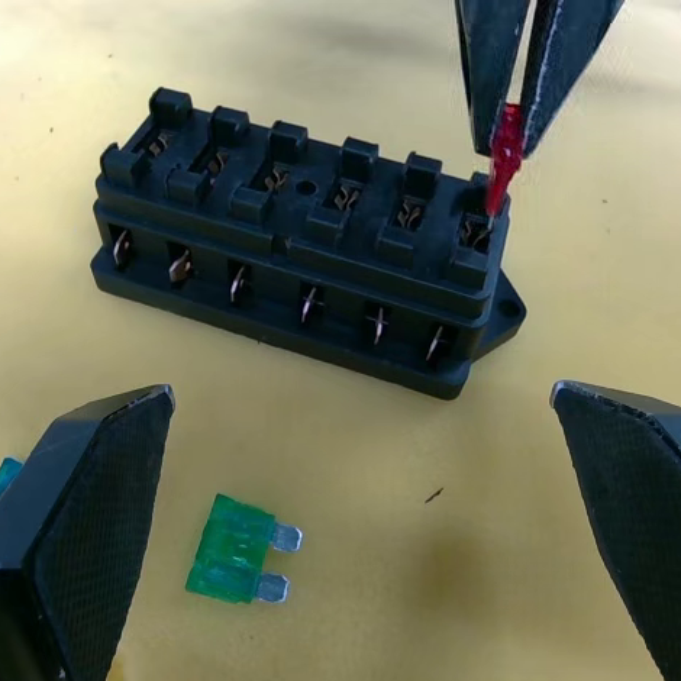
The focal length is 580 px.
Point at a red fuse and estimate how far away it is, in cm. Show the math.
Pixel: (503, 152)
Opposite edges: (502, 203), (511, 103)
Size in pixels = sqrt((511 - 502)^2 + (203 - 103)^2) = 100 px
True size ≈ 1.9 cm
Distance = focal length * true size / size in pixels = 580 * 1.9 / 100 = 11.0 cm
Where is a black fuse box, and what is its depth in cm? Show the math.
Pixel: (302, 260)
Opposite edges: (100, 172), (522, 304)
Size in pixels = sqrt((522 - 100)^2 + (304 - 172)^2) = 442 px
True size ≈ 10.5 cm
Distance = focal length * true size / size in pixels = 580 * 10.5 / 442 = 13.8 cm
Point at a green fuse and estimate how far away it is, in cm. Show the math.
Pixel: (232, 548)
Opposite edges: (232, 602), (262, 510)
Size in pixels = sqrt((262 - 232)^2 + (602 - 510)^2) = 97 px
True size ≈ 1.7 cm
Distance = focal length * true size / size in pixels = 580 * 1.7 / 97 = 10.2 cm
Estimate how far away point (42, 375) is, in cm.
13.4
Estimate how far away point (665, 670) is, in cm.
7.2
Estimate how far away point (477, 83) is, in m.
0.098
